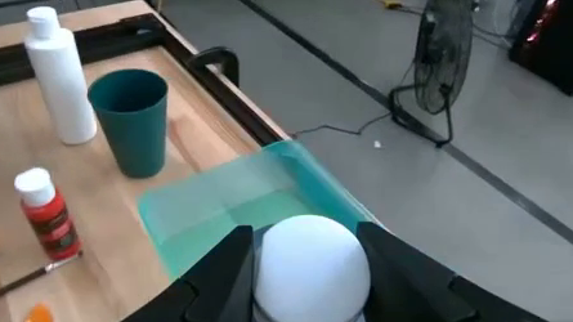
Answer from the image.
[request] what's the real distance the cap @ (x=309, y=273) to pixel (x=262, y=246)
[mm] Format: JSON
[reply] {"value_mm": 12}
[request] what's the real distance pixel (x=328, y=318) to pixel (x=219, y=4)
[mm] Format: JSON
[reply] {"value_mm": 3000}
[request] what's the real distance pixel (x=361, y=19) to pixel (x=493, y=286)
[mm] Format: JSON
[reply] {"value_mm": 1987}
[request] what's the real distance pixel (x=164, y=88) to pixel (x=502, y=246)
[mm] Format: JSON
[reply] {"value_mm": 1524}
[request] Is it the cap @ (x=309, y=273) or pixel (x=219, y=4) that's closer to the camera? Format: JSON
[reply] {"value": "cap @ (x=309, y=273)"}
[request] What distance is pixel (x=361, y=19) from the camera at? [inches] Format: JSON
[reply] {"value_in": 112.4}
